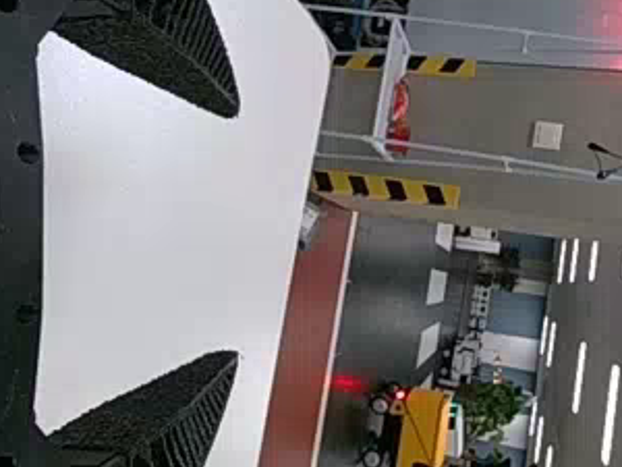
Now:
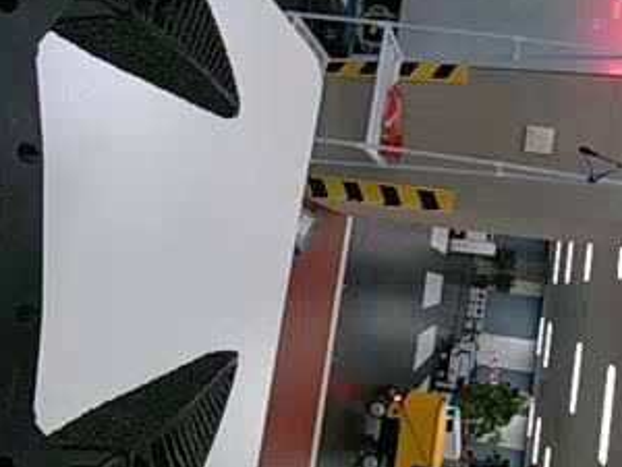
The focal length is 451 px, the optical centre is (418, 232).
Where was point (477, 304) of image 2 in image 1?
[481, 302]
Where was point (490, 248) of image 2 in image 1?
[494, 245]
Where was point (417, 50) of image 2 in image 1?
[425, 44]
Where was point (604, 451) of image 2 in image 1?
[606, 451]
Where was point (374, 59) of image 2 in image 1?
[381, 52]
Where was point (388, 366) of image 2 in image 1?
[391, 363]
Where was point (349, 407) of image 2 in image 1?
[351, 404]
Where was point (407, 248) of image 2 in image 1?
[412, 244]
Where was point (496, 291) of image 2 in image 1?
[500, 289]
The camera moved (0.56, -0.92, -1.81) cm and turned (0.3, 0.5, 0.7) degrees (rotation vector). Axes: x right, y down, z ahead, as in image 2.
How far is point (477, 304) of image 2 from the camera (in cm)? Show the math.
In image 1: (481, 302)
Lens distortion: small
Without the rotation = (481, 302) rotated by (-0.3, -0.5, -0.7) degrees = (478, 304)
Disparity in x = 478 - 477 = 1 px, too small to triangulate
Depth: about 1460.8 cm
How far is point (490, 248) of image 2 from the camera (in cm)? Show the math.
In image 1: (494, 245)
Lens distortion: small
Without the rotation = (494, 245) rotated by (-0.3, -0.5, -0.7) degrees = (490, 246)
Disparity in y = 246 - 248 = -2 px, too small to triangulate
Depth: about 927.1 cm
